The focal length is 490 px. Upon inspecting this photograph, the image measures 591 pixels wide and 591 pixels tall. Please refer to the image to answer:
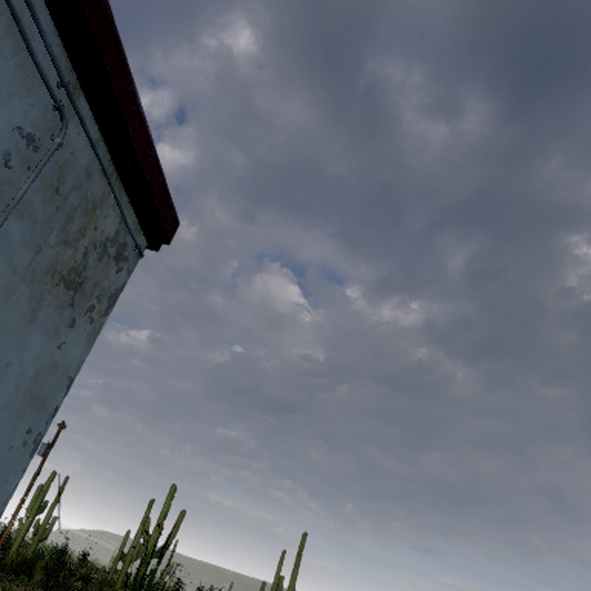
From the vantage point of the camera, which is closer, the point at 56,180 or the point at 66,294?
the point at 56,180

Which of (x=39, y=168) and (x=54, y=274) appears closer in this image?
(x=39, y=168)

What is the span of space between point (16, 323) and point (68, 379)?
1.73 feet

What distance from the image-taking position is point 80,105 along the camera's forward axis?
2.12 metres

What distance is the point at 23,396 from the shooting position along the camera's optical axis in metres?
2.07

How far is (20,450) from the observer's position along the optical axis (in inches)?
83.3

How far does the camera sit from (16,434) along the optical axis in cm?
207

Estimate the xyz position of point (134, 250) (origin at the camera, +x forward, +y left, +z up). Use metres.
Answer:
(2.79, 0.93, 0.25)

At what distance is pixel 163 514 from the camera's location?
91.4 ft

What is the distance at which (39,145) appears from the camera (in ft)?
6.30

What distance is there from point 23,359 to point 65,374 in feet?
1.11

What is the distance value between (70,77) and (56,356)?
1213mm

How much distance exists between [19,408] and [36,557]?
31.9 meters

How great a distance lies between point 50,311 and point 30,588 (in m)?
29.5

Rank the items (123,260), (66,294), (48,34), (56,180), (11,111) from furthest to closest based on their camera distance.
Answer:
1. (123,260)
2. (66,294)
3. (56,180)
4. (48,34)
5. (11,111)

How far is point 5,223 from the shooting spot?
181 centimetres

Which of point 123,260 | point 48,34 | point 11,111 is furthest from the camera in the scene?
point 123,260

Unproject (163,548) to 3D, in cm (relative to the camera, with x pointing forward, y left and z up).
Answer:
(2517, 720, -1378)

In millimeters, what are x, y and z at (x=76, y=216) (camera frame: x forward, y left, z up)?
(2222, 1009, 351)

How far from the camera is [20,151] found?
1832 mm

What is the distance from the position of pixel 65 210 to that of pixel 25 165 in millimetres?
301

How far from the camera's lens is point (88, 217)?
231 cm

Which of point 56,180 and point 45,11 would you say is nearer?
point 45,11
